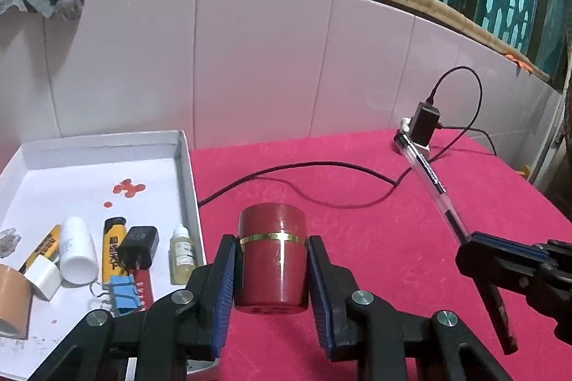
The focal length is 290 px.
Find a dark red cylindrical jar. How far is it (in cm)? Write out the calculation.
Pixel: (272, 232)
Opposite edges: (243, 258), (306, 258)
Size in the image = 306 − 243 = 63 px
Real size ≈ 2.3 cm
Depth = focal length × real size / size in the image = 290 × 2.3 / 63 = 10.6 cm
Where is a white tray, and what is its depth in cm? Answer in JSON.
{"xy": [58, 179], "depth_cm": 30.8}
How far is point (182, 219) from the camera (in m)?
0.293
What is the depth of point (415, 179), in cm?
41.9
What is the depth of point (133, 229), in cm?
24.3
